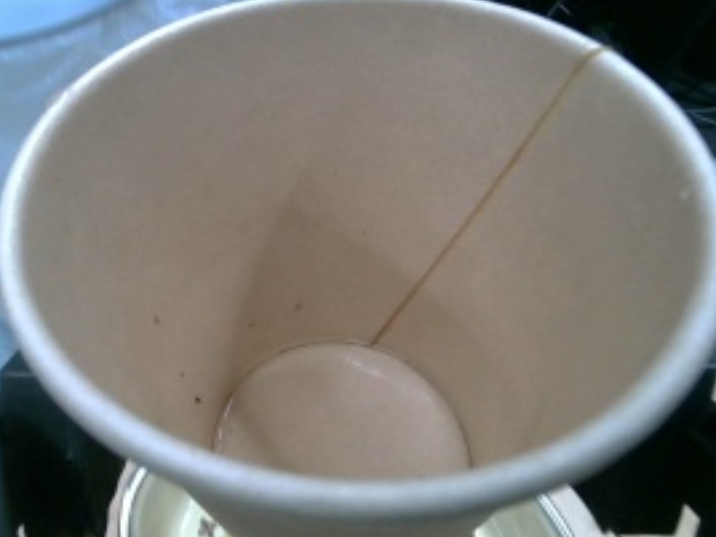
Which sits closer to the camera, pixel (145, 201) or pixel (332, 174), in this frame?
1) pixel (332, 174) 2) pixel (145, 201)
2
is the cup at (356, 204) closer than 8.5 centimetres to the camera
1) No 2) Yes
1
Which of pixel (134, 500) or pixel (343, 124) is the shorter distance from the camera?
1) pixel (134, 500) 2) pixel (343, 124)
2
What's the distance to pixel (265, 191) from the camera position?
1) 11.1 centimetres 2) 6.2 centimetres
1
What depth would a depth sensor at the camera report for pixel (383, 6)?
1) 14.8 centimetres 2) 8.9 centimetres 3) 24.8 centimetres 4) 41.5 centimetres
2
